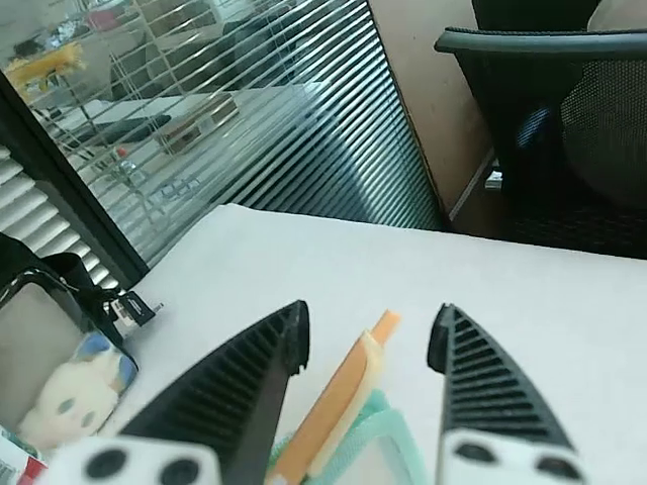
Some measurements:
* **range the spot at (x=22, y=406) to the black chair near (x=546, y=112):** 64.2 cm
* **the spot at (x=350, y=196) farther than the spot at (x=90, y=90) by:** 45.7 cm
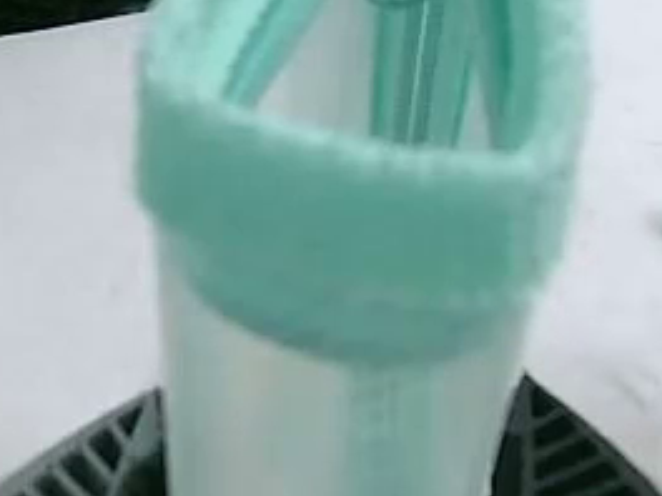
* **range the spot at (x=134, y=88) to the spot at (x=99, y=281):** 11.8 cm
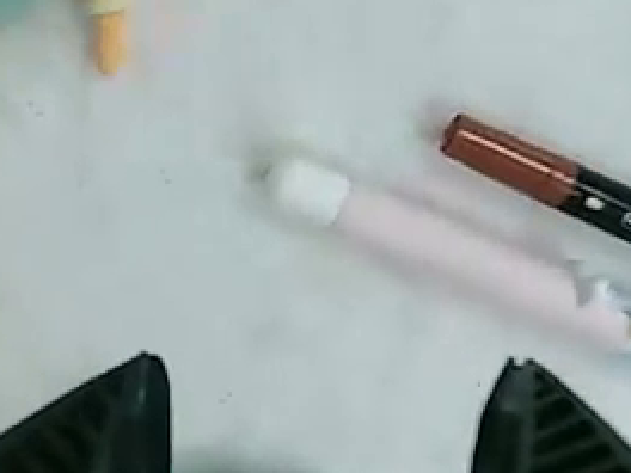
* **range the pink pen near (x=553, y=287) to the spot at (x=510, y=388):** 9.4 cm
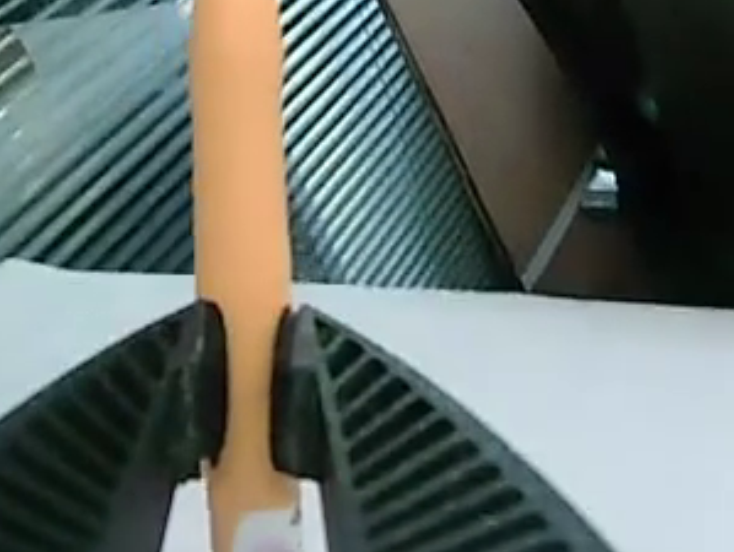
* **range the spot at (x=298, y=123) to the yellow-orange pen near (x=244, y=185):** 106.1 cm
